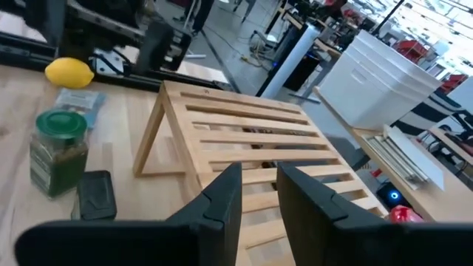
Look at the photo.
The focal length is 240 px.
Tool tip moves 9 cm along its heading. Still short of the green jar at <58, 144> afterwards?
yep
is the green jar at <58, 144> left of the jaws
yep
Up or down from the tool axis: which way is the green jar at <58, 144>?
down
